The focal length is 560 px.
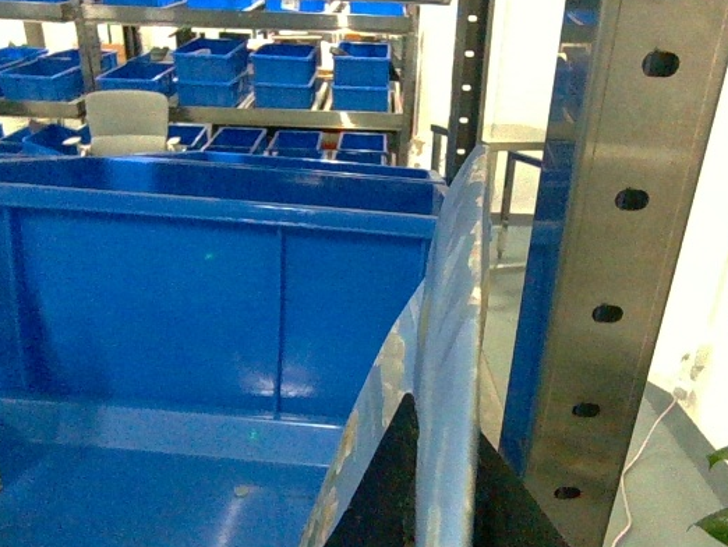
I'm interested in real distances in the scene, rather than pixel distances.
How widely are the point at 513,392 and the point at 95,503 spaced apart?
0.28m

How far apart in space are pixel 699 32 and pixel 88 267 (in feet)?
1.25

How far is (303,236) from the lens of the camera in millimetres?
384

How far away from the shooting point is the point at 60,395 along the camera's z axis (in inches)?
16.91

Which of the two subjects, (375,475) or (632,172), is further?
(632,172)

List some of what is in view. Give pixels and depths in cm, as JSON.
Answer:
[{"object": "perforated steel post", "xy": [621, 256], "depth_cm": 21.9}]

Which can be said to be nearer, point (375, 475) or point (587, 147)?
point (375, 475)

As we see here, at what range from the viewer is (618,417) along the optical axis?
0.25m

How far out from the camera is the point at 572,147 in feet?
0.69

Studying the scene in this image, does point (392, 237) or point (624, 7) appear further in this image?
point (392, 237)

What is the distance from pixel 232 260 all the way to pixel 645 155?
273 millimetres

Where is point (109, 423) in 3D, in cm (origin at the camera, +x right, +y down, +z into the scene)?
(-18.8, 11.2, 41.8)

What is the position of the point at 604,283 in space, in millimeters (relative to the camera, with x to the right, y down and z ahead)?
(98, 4, 224)

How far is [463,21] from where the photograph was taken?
2.599 feet

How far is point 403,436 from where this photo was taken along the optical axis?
82mm

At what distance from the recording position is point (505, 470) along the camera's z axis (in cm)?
7.7

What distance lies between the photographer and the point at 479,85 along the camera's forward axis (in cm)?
80.6

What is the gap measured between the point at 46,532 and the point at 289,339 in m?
0.19
